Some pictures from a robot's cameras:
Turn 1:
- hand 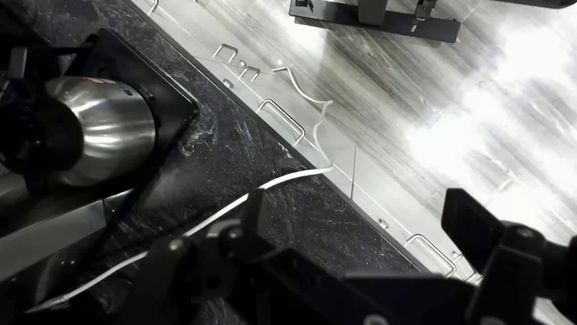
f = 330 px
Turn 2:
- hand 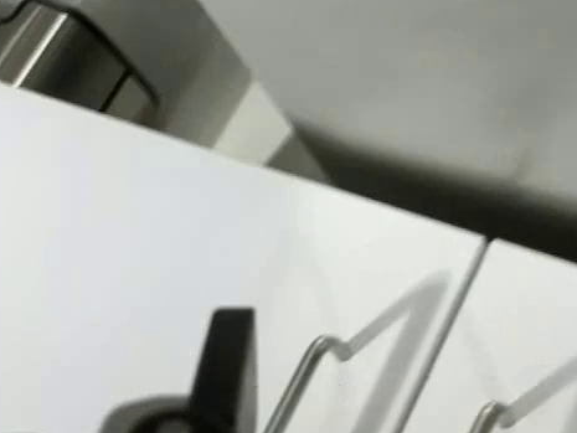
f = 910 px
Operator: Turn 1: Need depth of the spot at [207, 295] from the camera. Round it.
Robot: Around 0.11 m.
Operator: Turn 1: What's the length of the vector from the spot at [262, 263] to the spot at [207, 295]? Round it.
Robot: I get 0.04 m.
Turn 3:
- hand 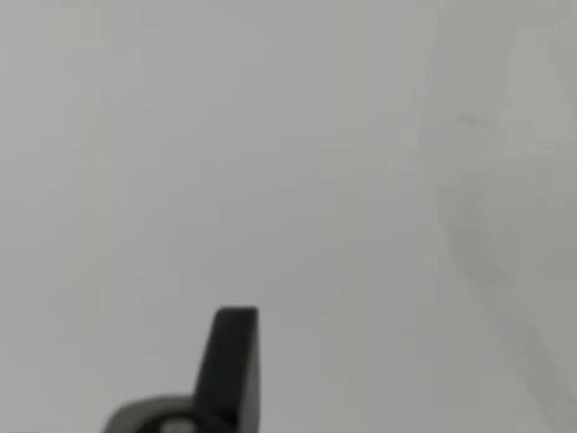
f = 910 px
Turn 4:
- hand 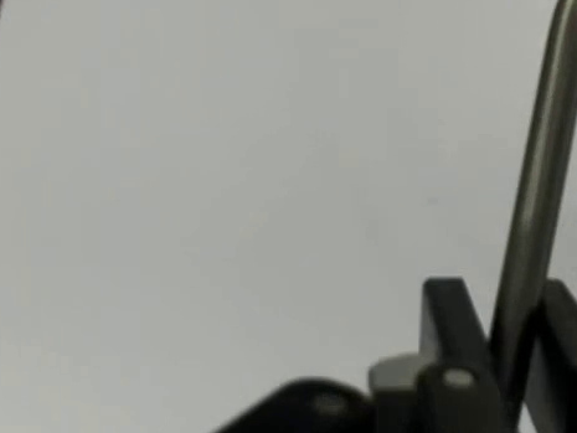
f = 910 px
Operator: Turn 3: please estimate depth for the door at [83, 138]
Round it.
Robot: I'd estimate 0.25 m.
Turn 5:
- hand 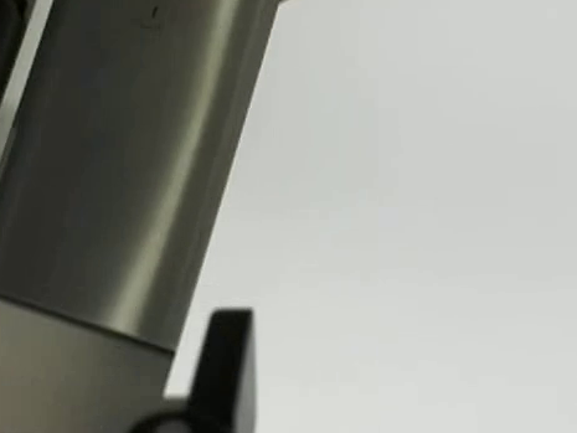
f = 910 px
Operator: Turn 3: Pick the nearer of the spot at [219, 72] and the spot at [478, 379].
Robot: The spot at [478, 379] is closest.
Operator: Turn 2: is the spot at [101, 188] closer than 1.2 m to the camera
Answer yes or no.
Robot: yes
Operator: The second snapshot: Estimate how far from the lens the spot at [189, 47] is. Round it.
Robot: Approximately 1.07 m.
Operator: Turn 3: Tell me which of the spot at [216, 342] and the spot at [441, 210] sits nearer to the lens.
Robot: I'd say the spot at [216, 342].
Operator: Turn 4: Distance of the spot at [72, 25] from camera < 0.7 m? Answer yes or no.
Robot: yes
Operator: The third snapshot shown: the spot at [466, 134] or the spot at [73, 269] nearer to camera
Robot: The nearer one is the spot at [466, 134].
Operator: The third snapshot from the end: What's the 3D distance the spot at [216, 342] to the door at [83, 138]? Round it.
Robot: Just about 0.12 m.
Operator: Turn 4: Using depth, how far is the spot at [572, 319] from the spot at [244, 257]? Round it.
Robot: I'd say 0.18 m.
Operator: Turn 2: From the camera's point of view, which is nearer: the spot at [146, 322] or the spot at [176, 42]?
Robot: Going with the spot at [146, 322].
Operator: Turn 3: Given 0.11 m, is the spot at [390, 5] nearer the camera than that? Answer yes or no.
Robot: no
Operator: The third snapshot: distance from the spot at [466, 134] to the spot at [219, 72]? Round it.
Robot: Around 0.07 m.
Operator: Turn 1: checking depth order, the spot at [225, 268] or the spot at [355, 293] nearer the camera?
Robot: That's the spot at [355, 293].
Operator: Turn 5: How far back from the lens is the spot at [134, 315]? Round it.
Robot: Maybe 0.75 m.
